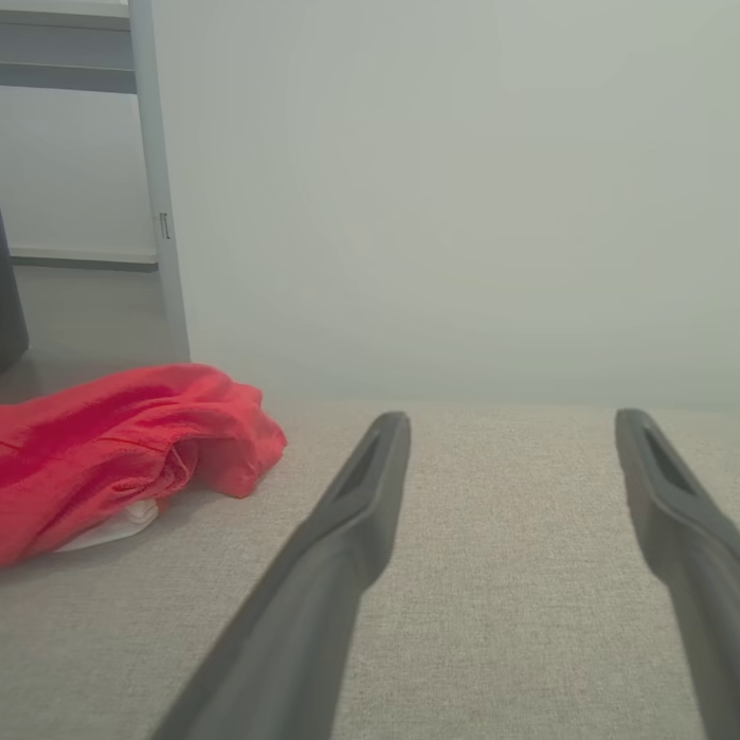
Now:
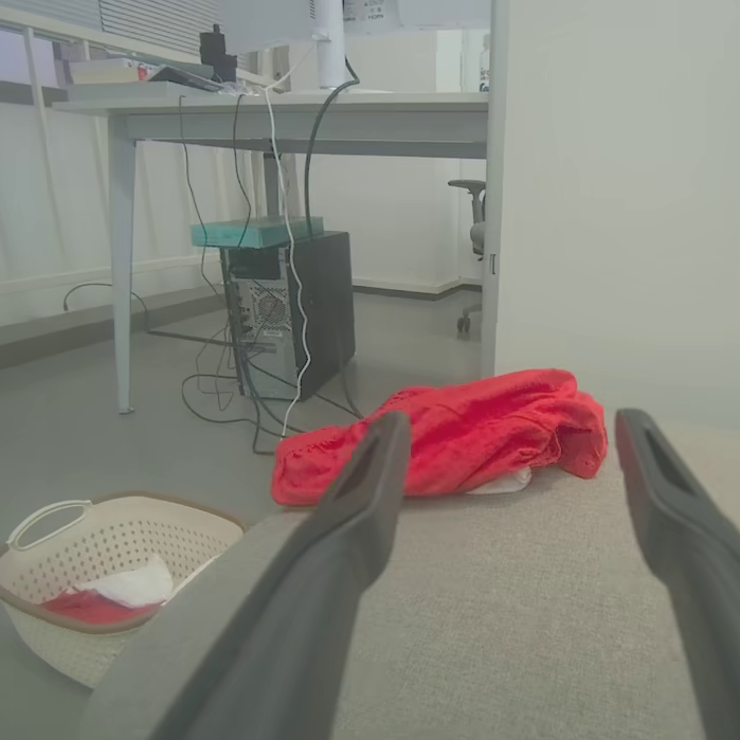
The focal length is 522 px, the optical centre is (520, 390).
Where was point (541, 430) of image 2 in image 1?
[146, 452]
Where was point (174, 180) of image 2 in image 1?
out of view
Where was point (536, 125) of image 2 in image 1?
[198, 52]
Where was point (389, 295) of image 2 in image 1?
[85, 268]
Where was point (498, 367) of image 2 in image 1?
[194, 355]
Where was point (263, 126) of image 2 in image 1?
out of view
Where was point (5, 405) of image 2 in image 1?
out of view
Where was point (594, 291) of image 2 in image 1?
[301, 258]
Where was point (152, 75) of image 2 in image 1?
out of view
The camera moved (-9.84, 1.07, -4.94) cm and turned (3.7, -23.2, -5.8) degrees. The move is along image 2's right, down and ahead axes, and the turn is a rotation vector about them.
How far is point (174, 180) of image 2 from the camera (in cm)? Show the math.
Same point in image 1: out of view, so can't triangulate
Depth by eye: about 211.7 cm
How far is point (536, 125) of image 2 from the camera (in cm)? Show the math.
Same point in image 1: (198, 52)
Lens distortion: too large to triangulate
Depth by eye: about 79.6 cm
